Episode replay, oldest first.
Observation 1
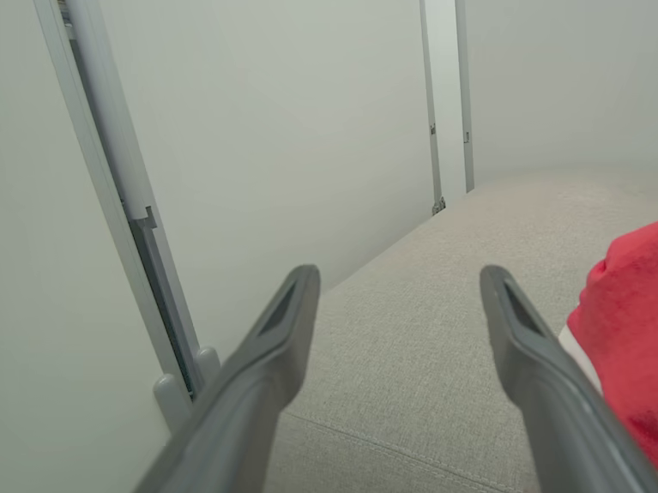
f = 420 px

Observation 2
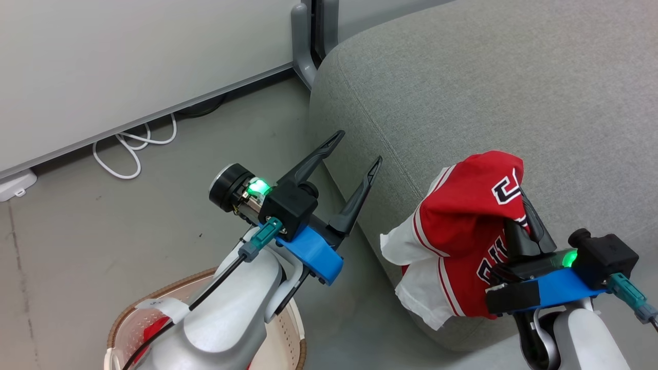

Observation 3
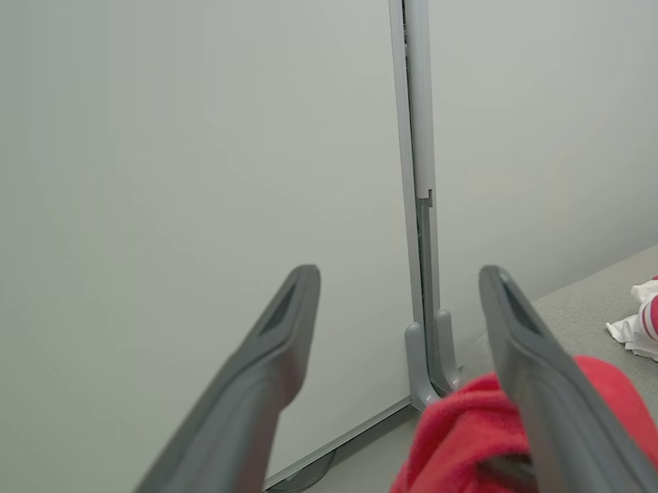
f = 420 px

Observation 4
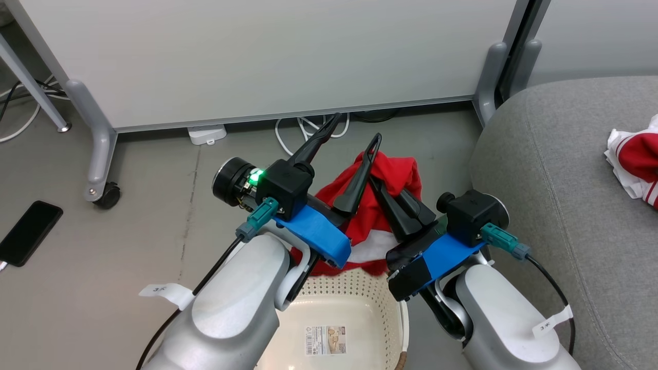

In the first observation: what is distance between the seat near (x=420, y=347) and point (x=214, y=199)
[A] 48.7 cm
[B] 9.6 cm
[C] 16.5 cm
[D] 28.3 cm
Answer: A
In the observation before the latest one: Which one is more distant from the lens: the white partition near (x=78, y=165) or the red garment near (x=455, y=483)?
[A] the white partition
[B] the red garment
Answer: A
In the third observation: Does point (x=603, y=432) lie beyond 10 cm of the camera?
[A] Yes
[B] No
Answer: B
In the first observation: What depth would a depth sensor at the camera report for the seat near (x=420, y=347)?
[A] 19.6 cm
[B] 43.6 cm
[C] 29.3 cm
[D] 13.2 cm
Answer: B
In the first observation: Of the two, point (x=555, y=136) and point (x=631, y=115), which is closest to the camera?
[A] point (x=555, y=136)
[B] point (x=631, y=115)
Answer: B
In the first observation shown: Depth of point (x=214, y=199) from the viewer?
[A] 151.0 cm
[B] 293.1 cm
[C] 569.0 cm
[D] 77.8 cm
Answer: D
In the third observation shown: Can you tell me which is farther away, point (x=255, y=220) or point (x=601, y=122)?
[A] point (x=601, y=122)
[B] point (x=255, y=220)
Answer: A
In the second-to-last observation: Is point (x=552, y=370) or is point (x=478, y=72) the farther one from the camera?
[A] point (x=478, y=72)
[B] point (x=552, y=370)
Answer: A
